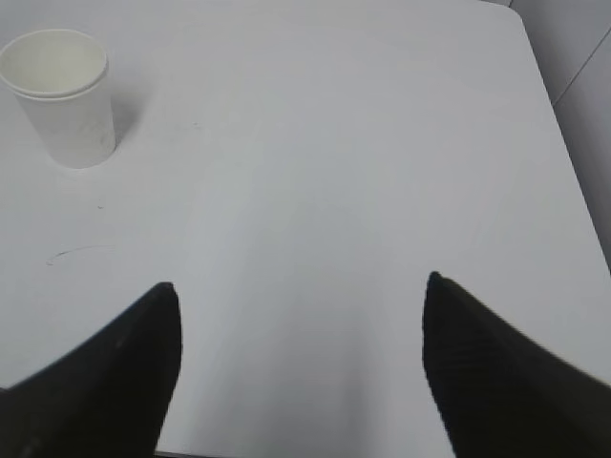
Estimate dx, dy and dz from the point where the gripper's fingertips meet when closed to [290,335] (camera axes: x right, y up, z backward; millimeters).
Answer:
(-11, -63, -215)

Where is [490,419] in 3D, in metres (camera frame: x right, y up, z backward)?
(0.033, -0.038, -0.086)

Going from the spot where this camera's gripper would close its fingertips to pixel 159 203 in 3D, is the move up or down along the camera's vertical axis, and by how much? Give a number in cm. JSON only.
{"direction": "up", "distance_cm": 3.2}

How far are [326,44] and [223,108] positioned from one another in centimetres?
16.3

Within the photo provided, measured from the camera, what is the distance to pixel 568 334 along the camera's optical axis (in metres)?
0.368

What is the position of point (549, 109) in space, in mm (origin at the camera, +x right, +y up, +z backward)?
(273, 116, -533)

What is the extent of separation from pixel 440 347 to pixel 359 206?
0.306 m

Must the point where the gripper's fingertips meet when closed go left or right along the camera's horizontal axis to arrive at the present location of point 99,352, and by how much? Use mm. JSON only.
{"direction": "left", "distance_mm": 36}

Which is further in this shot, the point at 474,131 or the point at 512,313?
the point at 474,131

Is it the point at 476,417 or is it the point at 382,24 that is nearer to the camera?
the point at 476,417

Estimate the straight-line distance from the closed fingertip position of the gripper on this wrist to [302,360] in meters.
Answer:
0.220

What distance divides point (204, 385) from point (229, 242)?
0.111 metres

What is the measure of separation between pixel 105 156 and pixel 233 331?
0.191 m

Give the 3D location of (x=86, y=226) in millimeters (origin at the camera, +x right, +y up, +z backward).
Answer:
(-171, -12, -364)

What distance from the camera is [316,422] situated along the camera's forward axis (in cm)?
30.5

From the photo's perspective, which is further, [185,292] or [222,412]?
[185,292]

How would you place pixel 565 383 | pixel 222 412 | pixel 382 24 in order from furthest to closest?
pixel 382 24
pixel 222 412
pixel 565 383

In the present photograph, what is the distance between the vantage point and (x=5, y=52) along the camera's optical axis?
331 millimetres

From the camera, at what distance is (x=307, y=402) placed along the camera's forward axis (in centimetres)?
31.1

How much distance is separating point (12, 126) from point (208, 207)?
0.188m

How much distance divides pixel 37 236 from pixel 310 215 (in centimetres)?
21.0

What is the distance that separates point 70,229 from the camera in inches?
14.17

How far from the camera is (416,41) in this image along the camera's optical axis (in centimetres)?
57.5

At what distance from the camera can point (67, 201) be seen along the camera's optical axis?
0.374 m

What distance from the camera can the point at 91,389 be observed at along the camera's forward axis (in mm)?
72

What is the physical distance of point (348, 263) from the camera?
37.7 cm

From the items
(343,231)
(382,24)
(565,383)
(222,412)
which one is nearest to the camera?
(565,383)
